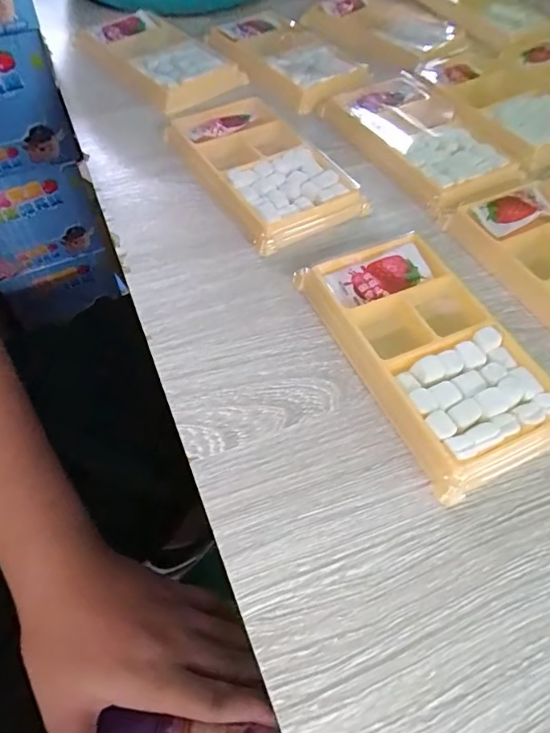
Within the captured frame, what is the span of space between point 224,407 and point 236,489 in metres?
0.039

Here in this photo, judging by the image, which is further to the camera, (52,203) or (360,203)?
(52,203)

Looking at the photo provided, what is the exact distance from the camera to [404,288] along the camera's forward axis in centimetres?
24.6

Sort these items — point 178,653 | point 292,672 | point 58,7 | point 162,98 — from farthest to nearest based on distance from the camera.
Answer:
point 58,7, point 162,98, point 178,653, point 292,672

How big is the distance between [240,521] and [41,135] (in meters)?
0.465

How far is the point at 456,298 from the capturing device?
243mm

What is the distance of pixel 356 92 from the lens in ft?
1.104

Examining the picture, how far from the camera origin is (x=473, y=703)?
15.7cm

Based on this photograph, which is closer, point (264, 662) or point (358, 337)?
point (264, 662)

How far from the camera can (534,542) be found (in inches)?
7.40

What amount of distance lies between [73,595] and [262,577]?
0.508 feet

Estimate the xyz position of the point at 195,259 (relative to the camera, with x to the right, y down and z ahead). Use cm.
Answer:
(-4.5, -6.1, 27.0)

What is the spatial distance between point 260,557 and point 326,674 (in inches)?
1.75

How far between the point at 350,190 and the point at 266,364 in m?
0.131

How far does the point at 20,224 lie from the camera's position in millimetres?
539

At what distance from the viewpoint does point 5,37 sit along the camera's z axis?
1.291ft

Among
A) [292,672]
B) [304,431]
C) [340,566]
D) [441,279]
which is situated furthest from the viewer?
[441,279]

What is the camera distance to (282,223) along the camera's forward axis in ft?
0.884

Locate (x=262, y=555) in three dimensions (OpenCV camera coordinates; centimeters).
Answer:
(-0.5, 7.3, 18.2)

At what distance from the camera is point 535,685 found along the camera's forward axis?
16.1 cm

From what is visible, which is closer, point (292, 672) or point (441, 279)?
point (292, 672)

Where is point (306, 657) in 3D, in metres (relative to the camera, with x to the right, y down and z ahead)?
(0.011, 0.101, 0.163)

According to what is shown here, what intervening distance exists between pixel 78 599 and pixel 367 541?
0.602ft
